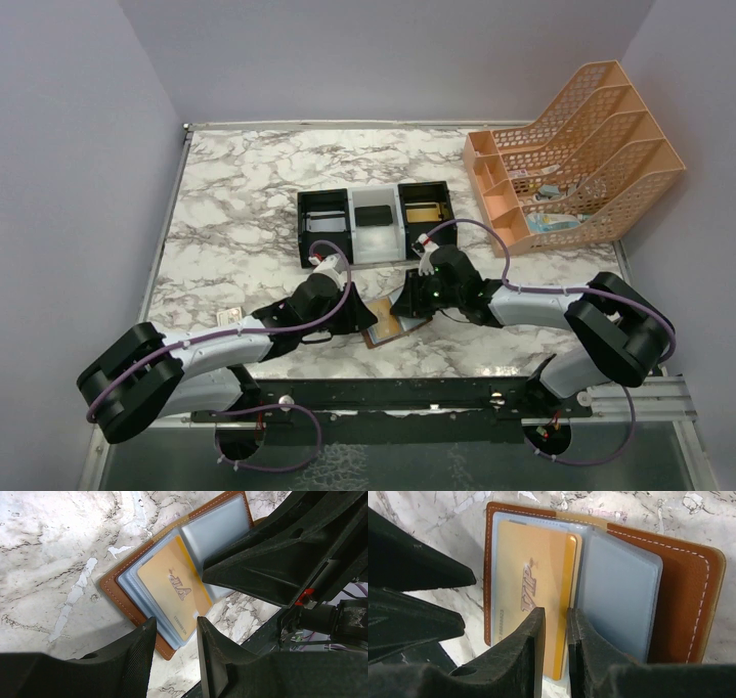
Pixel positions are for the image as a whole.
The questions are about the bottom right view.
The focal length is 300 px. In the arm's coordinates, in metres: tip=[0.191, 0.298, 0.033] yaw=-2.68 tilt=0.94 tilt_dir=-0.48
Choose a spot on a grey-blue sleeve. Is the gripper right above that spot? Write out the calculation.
Grey-blue sleeve: pixel (620, 588)
Where the gripper would land: (582, 604)
Gap right in the image ≈ 0.035 m
Gap up in the image ≈ 0.016 m
Image right, in the arm's axes = (cos(yaw), sin(yaw)) = (cos(-2.68), sin(-2.68)) = (-0.895, -0.445)
Image up, in the arm's axes = (-sin(yaw), cos(yaw)) = (0.445, -0.895)
Move = gap right · image right + gap up · image up = 0.035 · (-0.895, -0.445) + 0.016 · (0.445, -0.895) = (-0.024, -0.030) m
Goal = tip + move = (0.191, 0.298) + (-0.024, -0.030) = (0.167, 0.268) m
Length of the move = √((-0.024)² + (-0.030)²) = 0.038 m
Lined up (within 0.02 m)? 0.038 ≥ 0.02, so no
